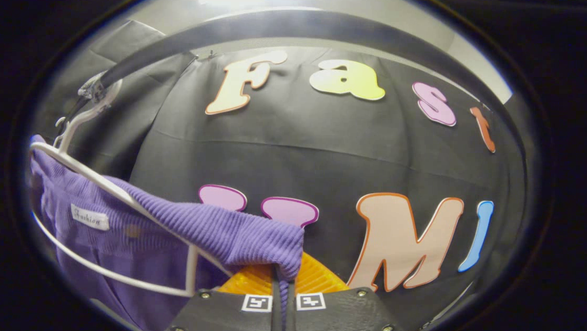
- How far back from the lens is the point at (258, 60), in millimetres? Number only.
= 555
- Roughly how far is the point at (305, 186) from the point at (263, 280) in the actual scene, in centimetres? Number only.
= 28.8
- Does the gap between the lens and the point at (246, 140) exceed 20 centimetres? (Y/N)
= Y
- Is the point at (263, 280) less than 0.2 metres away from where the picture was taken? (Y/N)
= Y
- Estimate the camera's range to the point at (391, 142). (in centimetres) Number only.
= 36.7
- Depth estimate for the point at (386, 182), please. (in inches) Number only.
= 13.1
